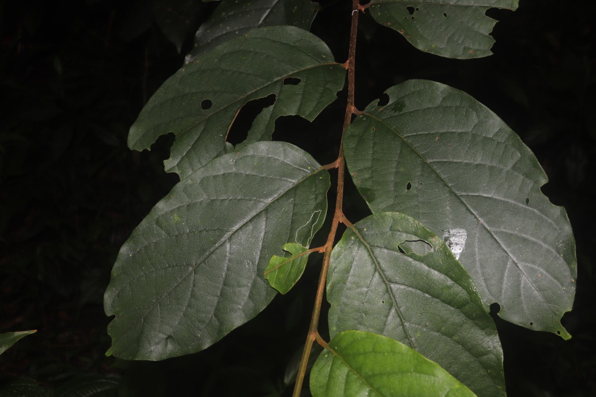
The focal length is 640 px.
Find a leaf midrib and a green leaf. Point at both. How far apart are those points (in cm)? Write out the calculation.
Leaf midrib: at (209, 253), depth ≈ 29.3 cm
Green leaf: at (469, 196), depth ≈ 29.4 cm
Offset across the image ≈ 12.2 cm
Depth offset = 29.4 − 29.3 = 0.1 cm
Total distance = √(offset across the image² + depth offset²) = √(12.2² + 0.1²) = 12.2 cm
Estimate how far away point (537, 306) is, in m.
0.28
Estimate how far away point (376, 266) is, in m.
0.28
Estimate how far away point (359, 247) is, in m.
0.29
